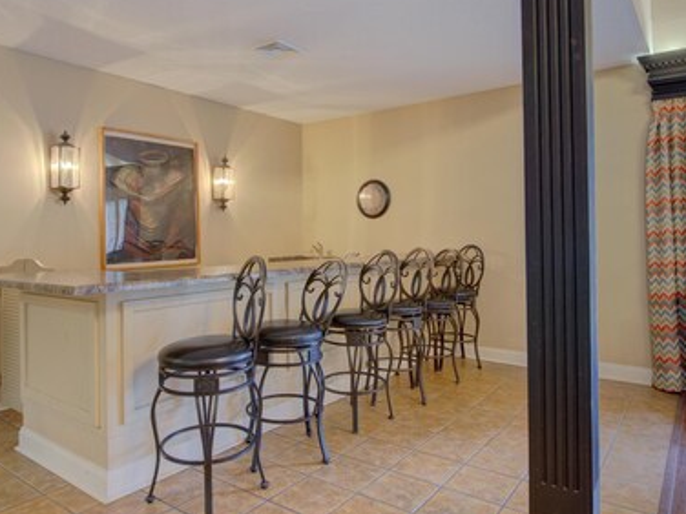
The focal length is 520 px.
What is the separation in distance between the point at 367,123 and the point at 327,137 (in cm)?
55

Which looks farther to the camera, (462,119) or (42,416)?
(462,119)

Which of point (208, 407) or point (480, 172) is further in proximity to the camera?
point (480, 172)

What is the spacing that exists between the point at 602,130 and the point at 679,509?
2967mm

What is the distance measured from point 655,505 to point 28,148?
4.32m

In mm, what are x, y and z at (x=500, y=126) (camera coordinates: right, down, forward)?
(1447, -1215, 4827)

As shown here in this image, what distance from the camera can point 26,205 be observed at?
3719 millimetres

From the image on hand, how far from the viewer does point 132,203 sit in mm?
4345

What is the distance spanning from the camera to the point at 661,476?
2.68m

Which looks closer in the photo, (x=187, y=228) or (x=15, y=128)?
(x=15, y=128)

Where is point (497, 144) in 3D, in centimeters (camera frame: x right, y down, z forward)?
(142, -105, 485)

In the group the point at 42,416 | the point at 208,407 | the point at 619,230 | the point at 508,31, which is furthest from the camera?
the point at 619,230

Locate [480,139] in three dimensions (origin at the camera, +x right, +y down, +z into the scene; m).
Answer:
(1.29, -1.12, 4.94)

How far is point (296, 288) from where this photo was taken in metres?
3.35

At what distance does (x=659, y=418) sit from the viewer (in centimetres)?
351

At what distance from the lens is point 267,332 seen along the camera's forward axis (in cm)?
267

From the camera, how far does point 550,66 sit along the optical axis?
1790 millimetres

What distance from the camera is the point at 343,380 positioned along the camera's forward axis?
12.8 ft

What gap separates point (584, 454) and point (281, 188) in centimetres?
462

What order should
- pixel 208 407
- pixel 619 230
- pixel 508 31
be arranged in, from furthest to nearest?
1. pixel 619 230
2. pixel 508 31
3. pixel 208 407

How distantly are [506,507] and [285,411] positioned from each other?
1.48 m

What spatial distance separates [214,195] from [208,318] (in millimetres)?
2532

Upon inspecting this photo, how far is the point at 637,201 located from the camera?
4.22 m
